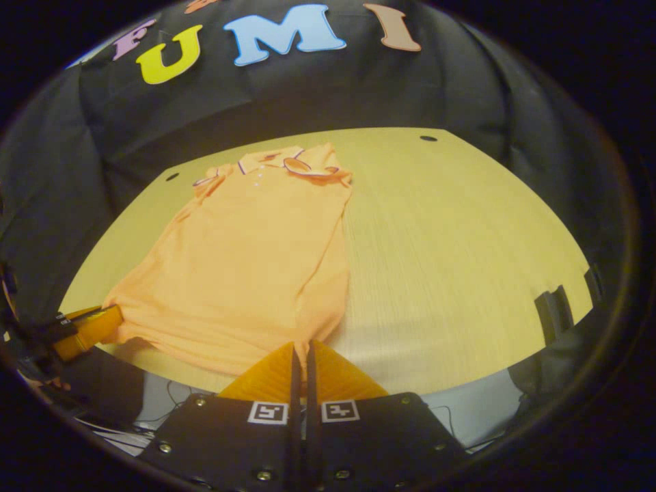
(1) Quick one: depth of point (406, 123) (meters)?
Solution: It's 0.614 m away.
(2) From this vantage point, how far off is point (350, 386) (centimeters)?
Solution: Depth: 8.5 cm.
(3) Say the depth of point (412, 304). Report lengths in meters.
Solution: It's 0.207 m away.
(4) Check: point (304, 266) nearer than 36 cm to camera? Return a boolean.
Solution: True
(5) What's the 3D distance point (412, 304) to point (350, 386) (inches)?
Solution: 5.6 in or so.
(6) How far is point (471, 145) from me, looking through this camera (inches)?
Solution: It's roughly 19.3 in from the lens.
